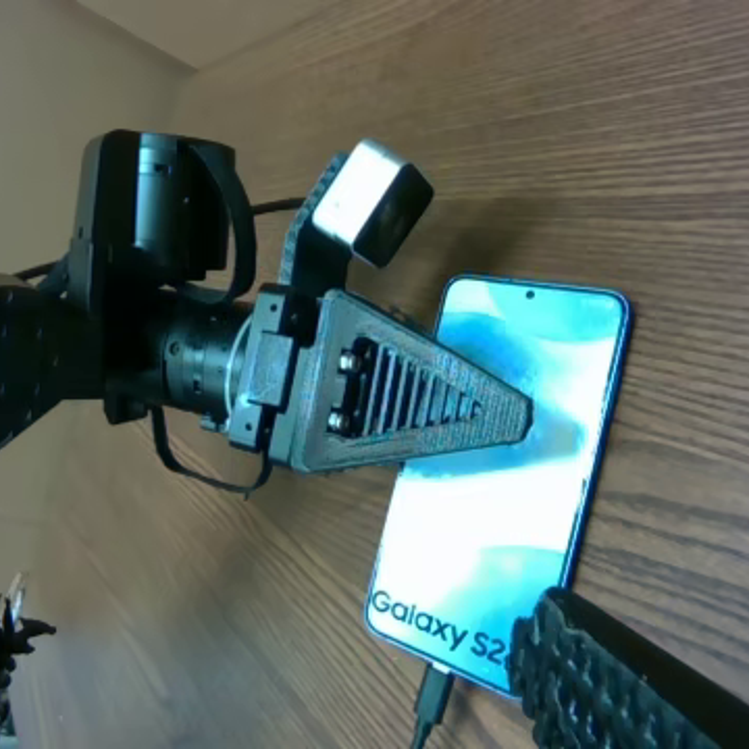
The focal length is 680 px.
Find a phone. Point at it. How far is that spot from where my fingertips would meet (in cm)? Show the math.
Where the fingertips would meet: at (282, 619), depth ≈ 9.5 cm
Phone: at (489, 506), depth ≈ 28.2 cm
Ahead = object depth - fingertip depth = 28.2 - 9.5 = 18.7 cm
Right of the fingertips ≈ 8.6 cm
Down from the fingertips ≈ 2.2 cm
Distance = √(ahead² + right² + down²) = √(18.7² + 8.6² + 2.2²) = 20.7 cm
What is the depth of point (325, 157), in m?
0.483
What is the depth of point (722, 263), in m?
0.232
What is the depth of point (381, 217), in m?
0.267
